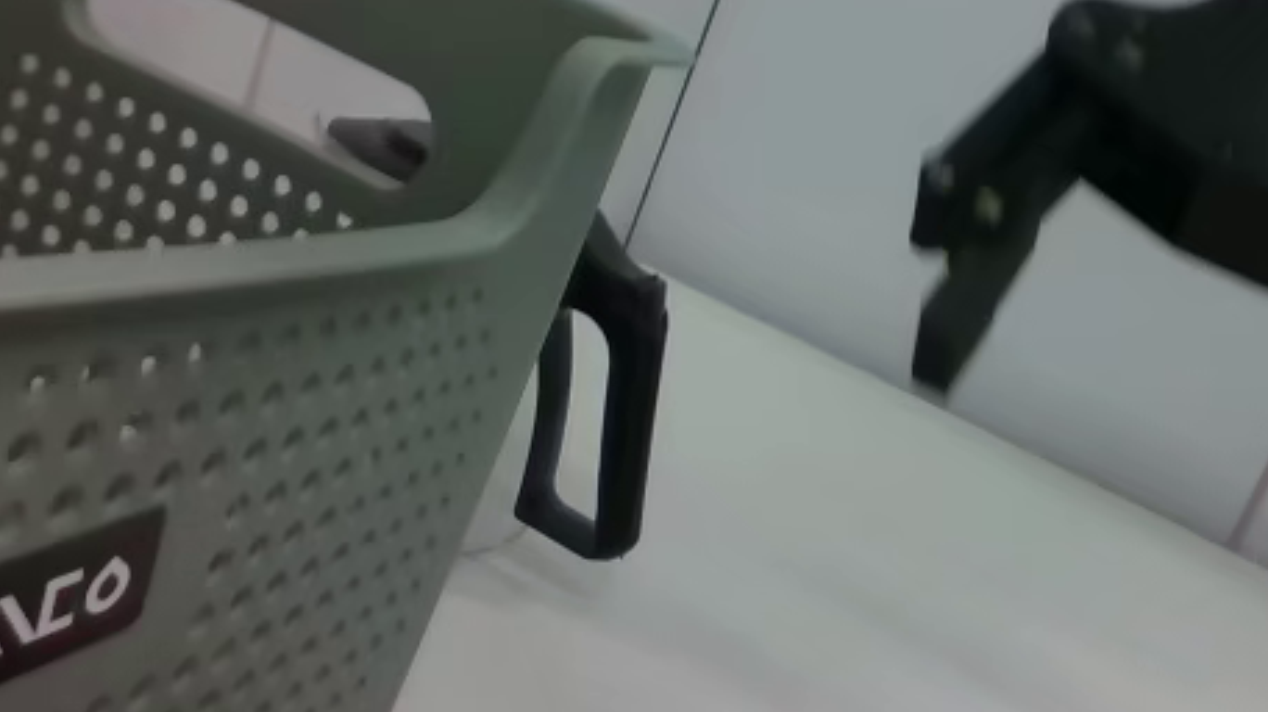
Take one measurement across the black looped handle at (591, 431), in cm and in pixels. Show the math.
Physical size ~ 10.0 cm
Endpoints: (574, 551), (620, 243)
Apparent size = sqrt((620 - 574)**2 + (551 - 243)**2) = 311 px
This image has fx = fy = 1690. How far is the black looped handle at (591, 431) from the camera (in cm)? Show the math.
Depth = focal length * physical size / apparent size = 1690 * 10.0 / 311 = 54.3 cm
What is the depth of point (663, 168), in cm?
102.1
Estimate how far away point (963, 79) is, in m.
0.95
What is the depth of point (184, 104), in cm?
43.8
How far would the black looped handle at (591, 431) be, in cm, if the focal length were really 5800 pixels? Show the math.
Depth = focal length * physical size / apparent size = 5800 * 10.0 / 311 = 186.5 cm
